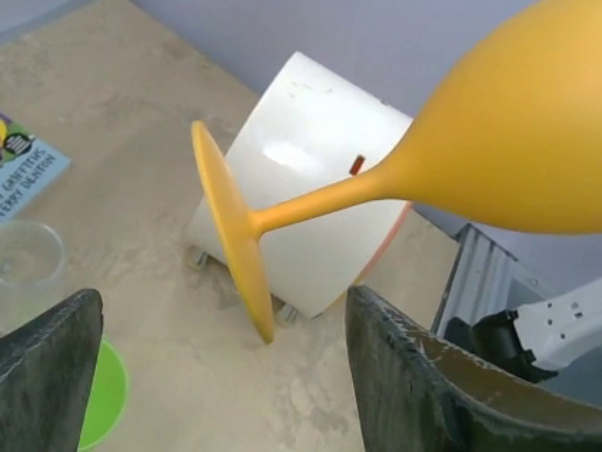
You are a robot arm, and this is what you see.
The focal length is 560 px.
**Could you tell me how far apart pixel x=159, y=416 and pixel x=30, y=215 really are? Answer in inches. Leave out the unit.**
10.4

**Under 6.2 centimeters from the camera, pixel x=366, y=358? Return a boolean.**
false

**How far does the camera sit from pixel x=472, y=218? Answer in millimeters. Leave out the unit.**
185

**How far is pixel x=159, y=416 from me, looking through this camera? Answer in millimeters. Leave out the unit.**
549

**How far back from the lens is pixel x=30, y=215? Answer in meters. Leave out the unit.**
0.599

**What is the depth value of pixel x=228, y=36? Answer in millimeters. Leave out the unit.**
897

